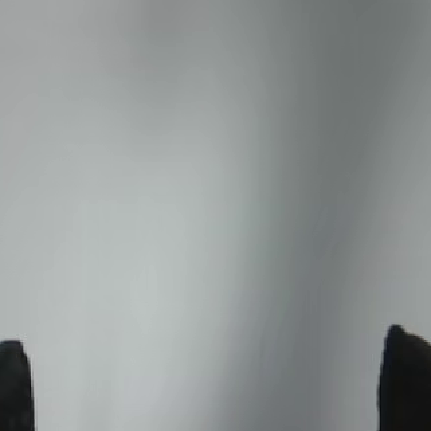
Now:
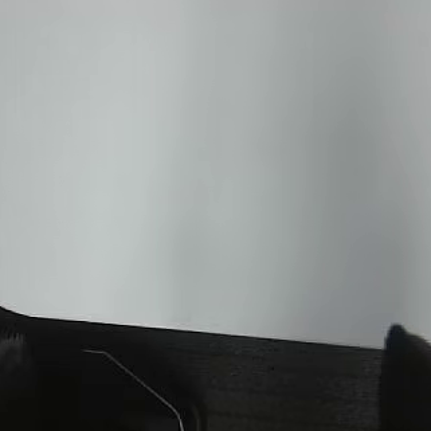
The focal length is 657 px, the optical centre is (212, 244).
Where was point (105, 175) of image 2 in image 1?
[52, 404]
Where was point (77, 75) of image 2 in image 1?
[17, 313]
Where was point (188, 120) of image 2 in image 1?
[133, 354]
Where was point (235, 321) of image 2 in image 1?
out of view
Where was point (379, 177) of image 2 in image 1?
[320, 406]
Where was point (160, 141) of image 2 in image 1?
[106, 374]
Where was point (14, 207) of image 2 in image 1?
out of view
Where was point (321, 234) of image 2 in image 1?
out of view
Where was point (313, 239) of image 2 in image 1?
out of view
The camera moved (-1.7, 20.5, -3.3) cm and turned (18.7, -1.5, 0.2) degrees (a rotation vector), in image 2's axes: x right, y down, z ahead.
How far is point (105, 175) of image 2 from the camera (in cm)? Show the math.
Same point in image 1: (52, 404)
Lens distortion: small
Corrected for the turn = (52, 404) rotated by (-18.7, 1.5, -0.2) degrees = (49, 659)
Disparity in y = 659 - 175 = 484 px
Pixels from centre = 659 - 244 = 415 px
Depth = (focal length * move down - pixels from centre * move ahead) / disparity = (657 * 20.5 - 415 * (-3.3)) / 484 = (13468.5 - (-1369.5)) / 484 = 14838 / 484 = 30.7 cm
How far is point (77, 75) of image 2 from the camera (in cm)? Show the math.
Same point in image 1: (17, 313)
Lens distortion: small
Corrected for the turn = (17, 313) rotated by (-18.7, 1.5, -0.2) degrees = (19, 545)
Disparity in y = 545 - 75 = 470 px
Pixels from centre = 545 - 244 = 301 px
Depth = (focal length * move down - pixels from centre * move ahead) / disparity = (657 * 20.5 - 301 * (-3.3)) / 470 = (13468.5 - (-993.3)) / 470 = 14461.8 / 470 = 30.8 cm
